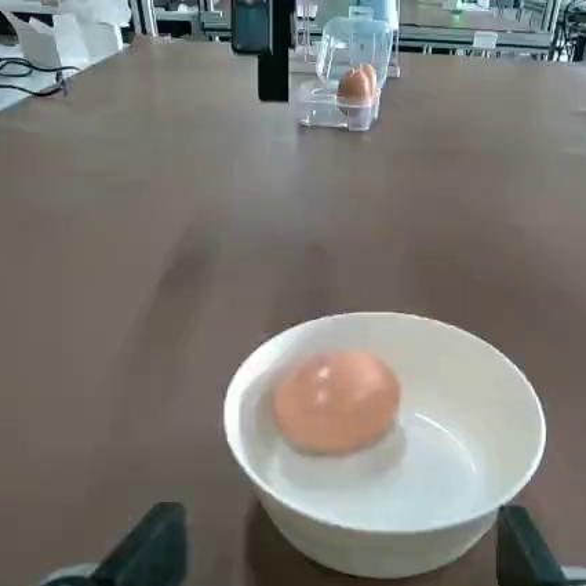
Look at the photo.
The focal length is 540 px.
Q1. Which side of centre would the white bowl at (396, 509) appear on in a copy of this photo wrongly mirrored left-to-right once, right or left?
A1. left

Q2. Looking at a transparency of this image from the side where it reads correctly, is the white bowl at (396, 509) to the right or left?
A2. right

